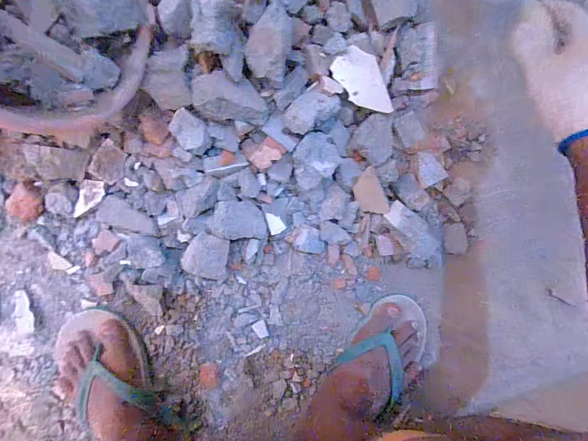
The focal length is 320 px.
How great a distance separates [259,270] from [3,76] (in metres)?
0.347

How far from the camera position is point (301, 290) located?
1.584ft

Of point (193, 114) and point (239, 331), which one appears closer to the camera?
point (193, 114)

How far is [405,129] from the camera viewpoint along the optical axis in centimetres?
45.4

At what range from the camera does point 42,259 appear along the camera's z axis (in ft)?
1.463

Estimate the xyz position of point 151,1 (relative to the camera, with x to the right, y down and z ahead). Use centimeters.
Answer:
(-15.3, -23.5, 34.1)

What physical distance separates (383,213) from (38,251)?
0.483m

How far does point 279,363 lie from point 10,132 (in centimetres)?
48.2

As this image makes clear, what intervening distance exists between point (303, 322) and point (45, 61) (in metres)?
0.439

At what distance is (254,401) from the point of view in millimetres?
495

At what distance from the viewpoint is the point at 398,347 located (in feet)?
1.584

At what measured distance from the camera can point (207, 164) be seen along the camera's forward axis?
1.345ft

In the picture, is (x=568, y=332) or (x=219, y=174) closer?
(x=219, y=174)

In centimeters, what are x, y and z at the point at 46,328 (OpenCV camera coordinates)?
(-35.1, 15.3, 45.7)

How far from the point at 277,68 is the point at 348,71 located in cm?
9.4

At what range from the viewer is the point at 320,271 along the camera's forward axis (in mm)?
479

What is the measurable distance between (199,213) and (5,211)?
0.267 meters

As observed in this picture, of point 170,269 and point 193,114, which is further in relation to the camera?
point 170,269

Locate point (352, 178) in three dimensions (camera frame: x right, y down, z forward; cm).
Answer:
(8.2, -5.9, 45.0)

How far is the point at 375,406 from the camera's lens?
0.472 m

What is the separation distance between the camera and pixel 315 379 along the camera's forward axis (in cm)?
49.3
